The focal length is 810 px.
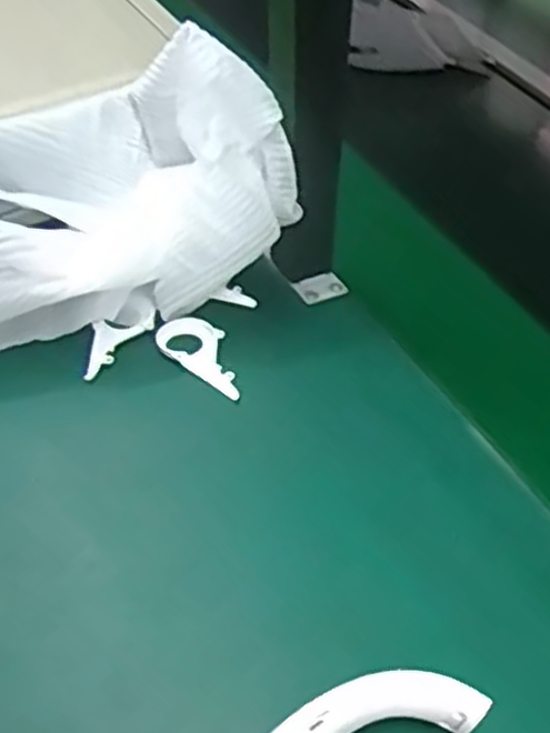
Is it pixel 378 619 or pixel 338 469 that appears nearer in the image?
pixel 378 619

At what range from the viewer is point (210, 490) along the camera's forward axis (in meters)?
0.548

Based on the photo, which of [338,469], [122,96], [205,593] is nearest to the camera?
[205,593]

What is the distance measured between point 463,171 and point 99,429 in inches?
51.99

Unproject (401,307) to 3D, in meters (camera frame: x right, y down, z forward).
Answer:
(0.105, -0.047, 0.672)

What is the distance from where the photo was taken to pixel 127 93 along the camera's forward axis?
69.2cm

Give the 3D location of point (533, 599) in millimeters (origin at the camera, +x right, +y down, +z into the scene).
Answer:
(161, 145, 477)

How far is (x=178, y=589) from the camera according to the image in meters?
0.494

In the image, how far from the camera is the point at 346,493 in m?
0.539

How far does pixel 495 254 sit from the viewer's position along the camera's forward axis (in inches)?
67.76

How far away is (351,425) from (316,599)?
0.138 m

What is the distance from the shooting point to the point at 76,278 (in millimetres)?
614

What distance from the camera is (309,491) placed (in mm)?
543

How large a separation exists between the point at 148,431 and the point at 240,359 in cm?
9.6

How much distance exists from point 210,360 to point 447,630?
275 millimetres

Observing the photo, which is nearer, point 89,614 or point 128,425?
point 89,614

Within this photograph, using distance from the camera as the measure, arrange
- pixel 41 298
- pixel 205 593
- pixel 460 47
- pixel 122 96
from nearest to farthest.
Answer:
pixel 205 593 → pixel 41 298 → pixel 122 96 → pixel 460 47

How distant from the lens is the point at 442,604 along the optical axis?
0.481m

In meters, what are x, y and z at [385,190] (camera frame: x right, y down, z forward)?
(0.096, -0.148, 0.714)

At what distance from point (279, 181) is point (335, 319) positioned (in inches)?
4.66

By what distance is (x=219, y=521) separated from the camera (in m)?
0.533

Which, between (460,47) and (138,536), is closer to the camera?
(138,536)

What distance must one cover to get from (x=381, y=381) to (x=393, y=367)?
0.022 metres
